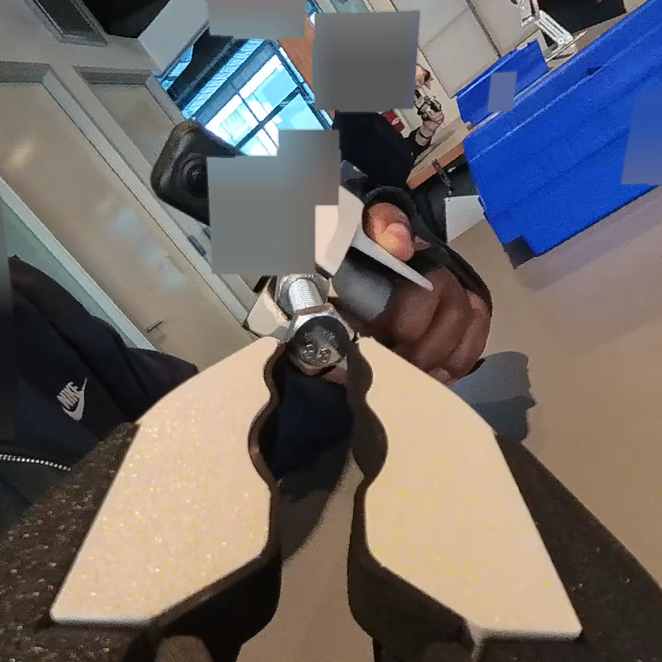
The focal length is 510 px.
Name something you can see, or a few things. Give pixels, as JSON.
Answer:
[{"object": "threaded shank", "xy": [299, 291]}]

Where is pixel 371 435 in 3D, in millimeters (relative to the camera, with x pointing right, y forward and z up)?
(8, 96, -20)

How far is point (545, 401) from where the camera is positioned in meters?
0.279

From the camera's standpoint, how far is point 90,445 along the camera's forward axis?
1.098 feet

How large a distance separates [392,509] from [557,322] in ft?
0.989

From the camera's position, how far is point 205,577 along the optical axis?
2.56 inches

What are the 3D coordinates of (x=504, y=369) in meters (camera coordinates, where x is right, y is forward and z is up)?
(0.111, 0.334, -0.027)

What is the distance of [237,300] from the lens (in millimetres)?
3576

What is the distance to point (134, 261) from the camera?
297.9 cm

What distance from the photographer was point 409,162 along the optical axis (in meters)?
2.113

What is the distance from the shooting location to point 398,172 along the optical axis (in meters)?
2.048

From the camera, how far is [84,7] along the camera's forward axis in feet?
12.688

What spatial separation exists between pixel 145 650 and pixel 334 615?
0.207 meters
